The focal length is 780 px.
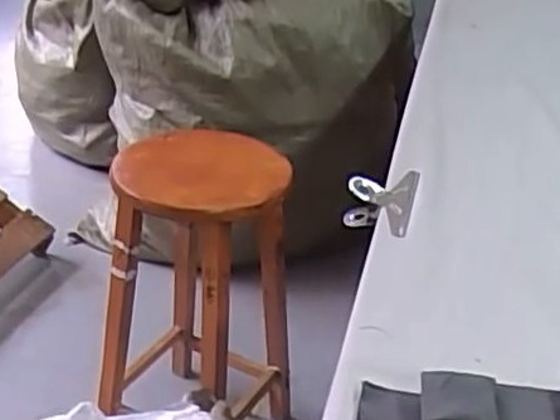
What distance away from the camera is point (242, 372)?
154.1 cm

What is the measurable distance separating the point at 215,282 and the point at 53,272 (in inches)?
35.16

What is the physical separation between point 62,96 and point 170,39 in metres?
0.697

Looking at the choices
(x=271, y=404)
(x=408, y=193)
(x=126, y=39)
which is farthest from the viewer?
(x=126, y=39)

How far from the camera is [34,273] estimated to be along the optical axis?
196.5 cm

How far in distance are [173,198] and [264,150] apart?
20.0 cm

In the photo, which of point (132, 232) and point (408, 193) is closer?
point (408, 193)

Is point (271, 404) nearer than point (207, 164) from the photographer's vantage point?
No

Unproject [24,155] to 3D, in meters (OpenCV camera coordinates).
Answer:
(-0.869, -0.186, 2.641)

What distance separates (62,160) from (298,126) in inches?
44.05

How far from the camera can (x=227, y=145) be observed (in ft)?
4.302

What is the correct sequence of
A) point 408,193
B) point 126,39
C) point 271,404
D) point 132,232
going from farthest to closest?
point 126,39, point 271,404, point 132,232, point 408,193

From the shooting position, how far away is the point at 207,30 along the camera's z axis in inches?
70.57

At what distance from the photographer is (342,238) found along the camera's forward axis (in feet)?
6.455

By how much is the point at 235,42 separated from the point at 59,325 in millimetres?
777

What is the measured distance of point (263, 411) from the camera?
1532 millimetres

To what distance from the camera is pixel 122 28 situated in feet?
5.940

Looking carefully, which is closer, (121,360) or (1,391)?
(121,360)

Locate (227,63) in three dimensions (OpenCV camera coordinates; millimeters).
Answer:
(-117, -325, 1726)

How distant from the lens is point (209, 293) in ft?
4.028

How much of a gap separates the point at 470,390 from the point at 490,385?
1.5 centimetres

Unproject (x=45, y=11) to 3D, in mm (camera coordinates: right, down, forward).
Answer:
(-710, -601, 2363)

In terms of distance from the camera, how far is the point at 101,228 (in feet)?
6.969
